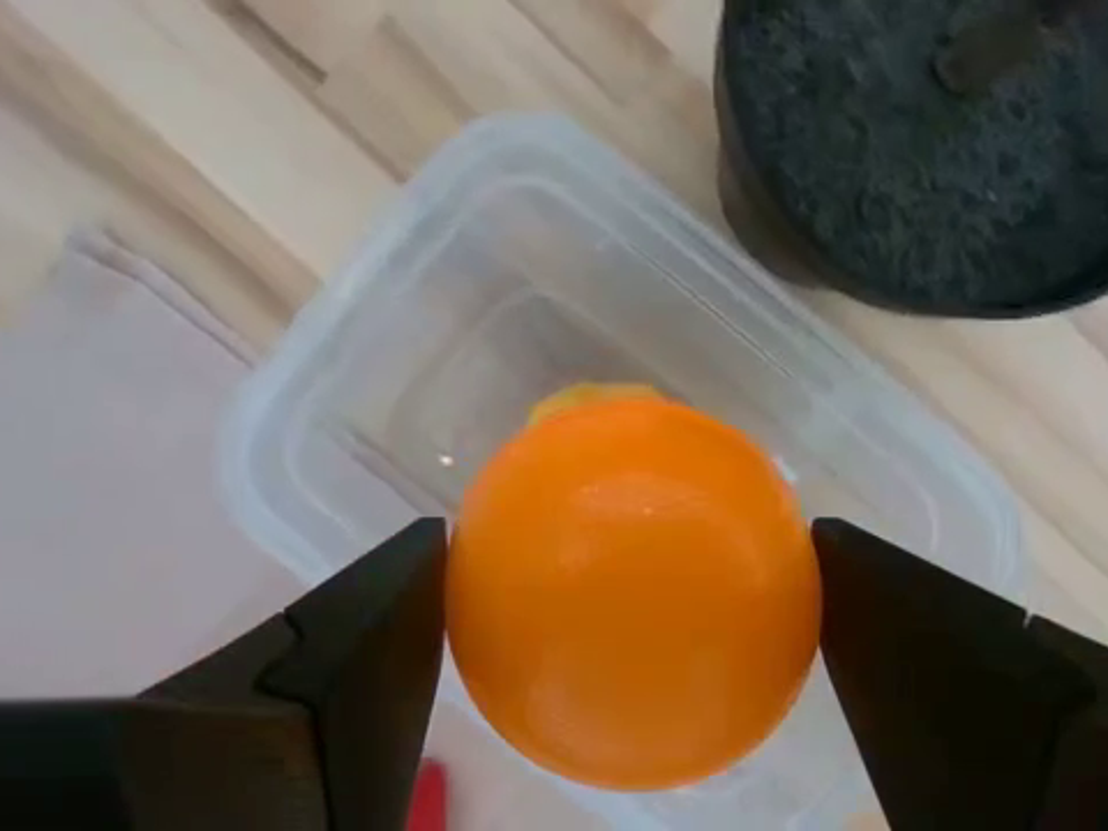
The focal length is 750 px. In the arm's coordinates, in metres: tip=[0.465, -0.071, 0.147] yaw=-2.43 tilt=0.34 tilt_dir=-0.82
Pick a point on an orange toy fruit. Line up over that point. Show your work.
Orange toy fruit: at (629, 585)
Spot straight below the gripper: (646, 548)
Error right in the picture ≈ -0.004 m
Error up in the picture ≈ 0.000 m
Picture right, in the arm's axes = (cos(yaw), sin(yaw)) = (cos(-2.43), sin(-2.43)) = (-0.757, -0.653)
Picture up, in the arm's axes = (-sin(yaw), cos(yaw)) = (0.653, -0.757)
Move = error right × picture right + error up × picture up = -0.004 × (-0.757, -0.653) + 0.000 × (0.653, -0.757) = (0.003, 0.003) m
New position = tip + move = (0.465, -0.071) + (0.003, 0.003) = (0.468, -0.068) m
Length of the move = √(0.003² + 0.003²) = 0.004 m
Lined up before the move (within 0.02 m)? 0.004 < 0.02, so yes
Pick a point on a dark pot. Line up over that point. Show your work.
Dark pot: at (975, 139)
Spot straight below the gripper: (646, 548)
Error right in the picture ≈ 0.086 m
Error up in the picture ≈ 0.086 m
Picture right, in the arm's axes = (cos(yaw), sin(yaw)) = (cos(-2.43), sin(-2.43)) = (-0.757, -0.653)
Picture up, in the arm's axes = (-sin(yaw), cos(yaw)) = (0.653, -0.757)
Move = error right × picture right + error up × picture up = 0.086 × (-0.757, -0.653) + 0.086 × (0.653, -0.757) = (-0.009, -0.121) m
New position = tip + move = (0.465, -0.071) + (-0.009, -0.121) = (0.456, -0.192) m
Length of the move = √((-0.009)² + (-0.121)²) = 0.121 m
Lined up before the move (within 0.02 m)? 0.121 ≥ 0.02, so no
